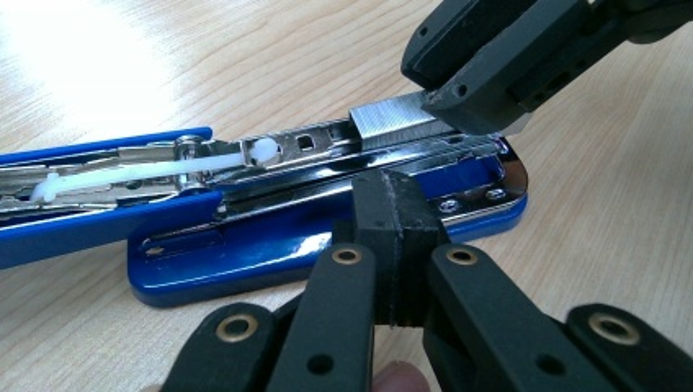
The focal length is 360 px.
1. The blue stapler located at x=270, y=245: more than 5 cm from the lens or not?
yes
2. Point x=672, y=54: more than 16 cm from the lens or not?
yes
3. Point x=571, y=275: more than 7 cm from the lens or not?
yes
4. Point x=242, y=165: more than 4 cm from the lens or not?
yes
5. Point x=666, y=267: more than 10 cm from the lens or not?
yes
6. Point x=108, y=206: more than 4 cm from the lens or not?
yes
